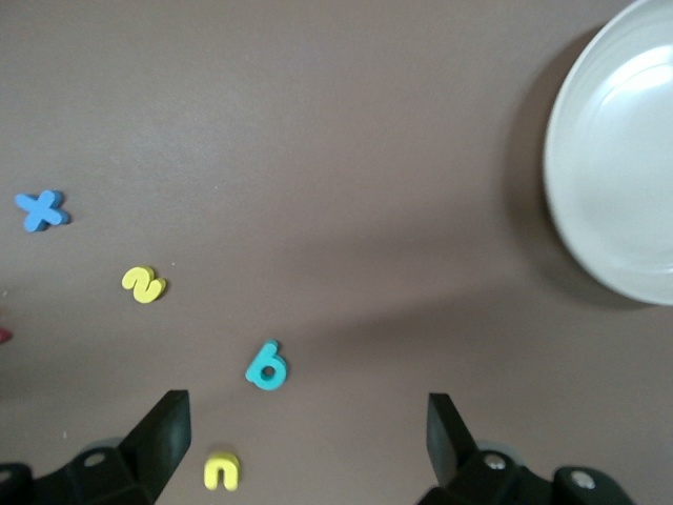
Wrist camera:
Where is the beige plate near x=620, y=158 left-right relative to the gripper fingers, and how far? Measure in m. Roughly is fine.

0.20 to the right

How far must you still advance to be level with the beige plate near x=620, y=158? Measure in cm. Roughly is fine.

12

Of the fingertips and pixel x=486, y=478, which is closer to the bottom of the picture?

pixel x=486, y=478

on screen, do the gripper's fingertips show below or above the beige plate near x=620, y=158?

below

